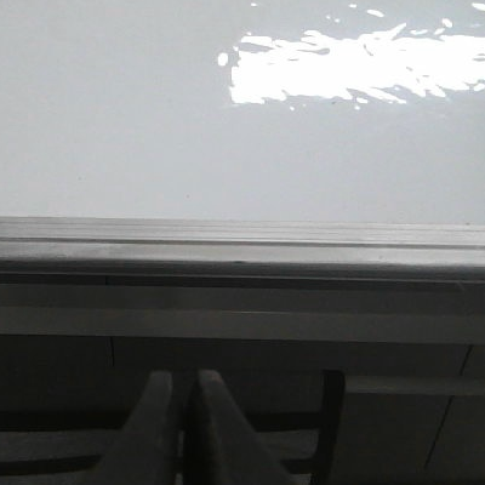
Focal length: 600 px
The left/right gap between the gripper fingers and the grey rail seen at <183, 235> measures 2 millimetres to the right.
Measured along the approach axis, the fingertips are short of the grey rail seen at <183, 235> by 126 millimetres.
